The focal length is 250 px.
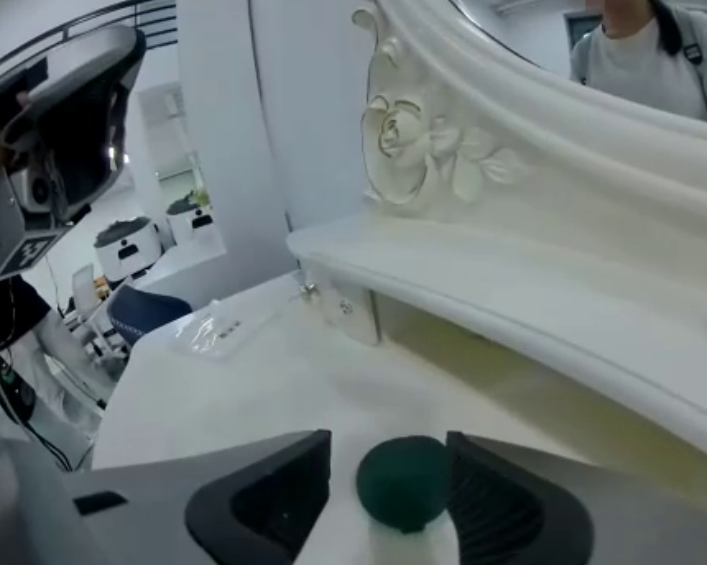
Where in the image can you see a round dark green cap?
(405, 483)

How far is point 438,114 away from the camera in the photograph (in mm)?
205

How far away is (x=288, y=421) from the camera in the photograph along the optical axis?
0.170 m

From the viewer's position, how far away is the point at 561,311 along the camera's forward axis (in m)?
0.086

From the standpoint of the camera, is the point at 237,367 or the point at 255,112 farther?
the point at 255,112

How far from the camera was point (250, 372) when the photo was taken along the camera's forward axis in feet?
0.761

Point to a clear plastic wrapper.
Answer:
(207, 329)

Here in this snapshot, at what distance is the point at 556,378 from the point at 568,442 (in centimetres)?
5.2

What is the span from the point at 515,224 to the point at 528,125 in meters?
0.078

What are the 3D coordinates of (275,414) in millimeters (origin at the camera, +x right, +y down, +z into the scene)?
(-64, 102, 178)

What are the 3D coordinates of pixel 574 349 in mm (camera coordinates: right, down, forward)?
(80, 23, 67)

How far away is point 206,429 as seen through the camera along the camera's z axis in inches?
6.89

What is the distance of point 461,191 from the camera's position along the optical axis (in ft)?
0.712

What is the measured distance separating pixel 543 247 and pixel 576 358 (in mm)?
122

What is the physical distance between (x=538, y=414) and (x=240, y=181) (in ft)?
3.124

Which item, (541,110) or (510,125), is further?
(510,125)

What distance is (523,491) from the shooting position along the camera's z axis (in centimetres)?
4.0

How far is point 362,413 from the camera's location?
16.3 cm

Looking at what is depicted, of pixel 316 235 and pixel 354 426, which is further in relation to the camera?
pixel 316 235
